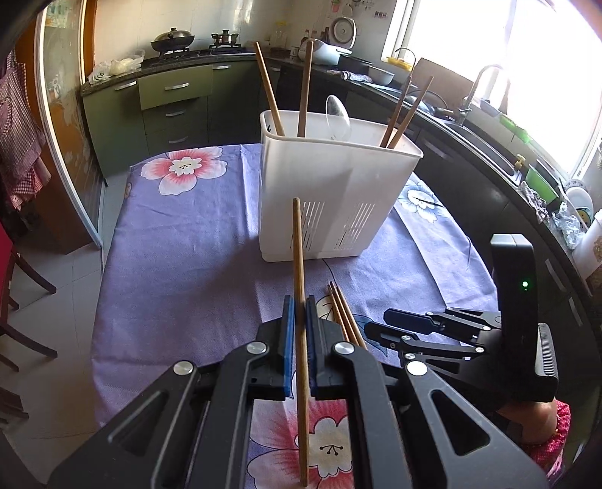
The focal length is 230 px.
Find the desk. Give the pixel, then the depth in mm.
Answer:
(179, 240), 269 mm

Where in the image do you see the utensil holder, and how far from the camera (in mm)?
(331, 195), 201 mm

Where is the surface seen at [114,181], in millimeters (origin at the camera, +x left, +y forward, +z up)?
(1417, 1304, 487)

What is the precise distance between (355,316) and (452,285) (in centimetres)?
17.8

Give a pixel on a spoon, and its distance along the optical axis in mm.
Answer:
[337,116], 198 mm

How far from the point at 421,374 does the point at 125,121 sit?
1.75m

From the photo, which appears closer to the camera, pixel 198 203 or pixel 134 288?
pixel 134 288

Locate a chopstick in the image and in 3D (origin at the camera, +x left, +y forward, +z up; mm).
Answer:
(300, 301), at (0, 119, -30)

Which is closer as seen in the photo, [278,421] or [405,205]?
[278,421]

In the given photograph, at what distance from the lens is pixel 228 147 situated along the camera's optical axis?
430 millimetres

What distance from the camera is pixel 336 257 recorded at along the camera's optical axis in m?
0.29

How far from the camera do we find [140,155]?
1.31 m

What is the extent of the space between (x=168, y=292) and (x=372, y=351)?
23.0 centimetres

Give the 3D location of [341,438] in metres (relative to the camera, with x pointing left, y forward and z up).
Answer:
(-0.039, 0.159, -0.181)

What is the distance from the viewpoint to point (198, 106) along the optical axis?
1306 millimetres

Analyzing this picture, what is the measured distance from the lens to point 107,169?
1197 millimetres

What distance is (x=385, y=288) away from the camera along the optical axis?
0.28 meters

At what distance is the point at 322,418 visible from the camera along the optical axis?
0.559 feet

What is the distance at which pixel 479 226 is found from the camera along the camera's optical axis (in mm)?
633

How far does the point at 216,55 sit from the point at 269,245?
1639 millimetres

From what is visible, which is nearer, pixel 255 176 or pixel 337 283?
pixel 337 283
